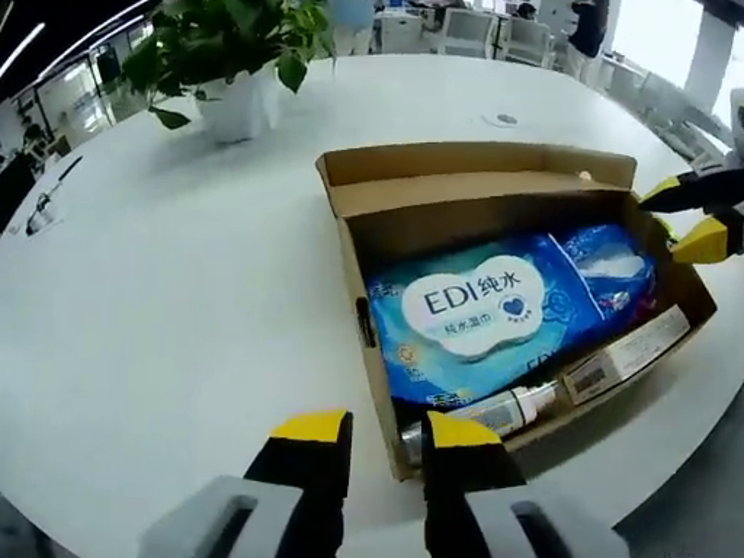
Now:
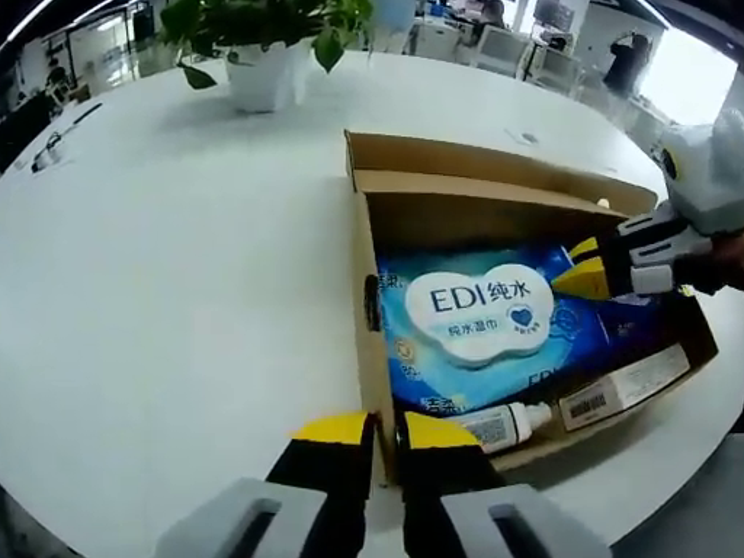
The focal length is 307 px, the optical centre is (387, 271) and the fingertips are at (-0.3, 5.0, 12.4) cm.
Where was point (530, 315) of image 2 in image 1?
[522, 303]
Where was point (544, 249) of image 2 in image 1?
[529, 236]
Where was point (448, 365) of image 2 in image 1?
[449, 362]
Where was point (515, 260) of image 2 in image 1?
[502, 252]
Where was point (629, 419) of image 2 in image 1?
[633, 386]
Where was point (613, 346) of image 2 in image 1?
[609, 321]
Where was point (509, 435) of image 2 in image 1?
[515, 418]
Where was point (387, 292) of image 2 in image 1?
[384, 301]
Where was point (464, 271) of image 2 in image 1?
[453, 270]
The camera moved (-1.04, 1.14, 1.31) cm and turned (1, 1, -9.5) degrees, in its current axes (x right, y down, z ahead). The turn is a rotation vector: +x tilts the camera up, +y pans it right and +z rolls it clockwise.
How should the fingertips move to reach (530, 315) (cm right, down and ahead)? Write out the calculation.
In image 1: (522, 303)
Lens distortion: too large to triangulate
Depth ≈ 19.2 cm
Right of the camera ≈ 9.7 cm
Down from the camera ≈ 3.0 cm
Offset = (right, down, depth) - fingertips = (9.7, 3.0, 19.2) - (-0.3, 5.0, 12.4) = (10.0, -2.0, 6.8) cm
Between the fingers? no
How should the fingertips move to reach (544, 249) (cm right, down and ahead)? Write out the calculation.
In image 1: (529, 236)
Lens distortion: too large to triangulate
Depth ≈ 22.8 cm
Right of the camera ≈ 12.8 cm
Down from the camera ≈ -1.8 cm
Offset = (right, down, depth) - fingertips = (12.8, -1.8, 22.8) - (-0.3, 5.0, 12.4) = (13.1, -6.8, 10.4) cm
Between the fingers? no
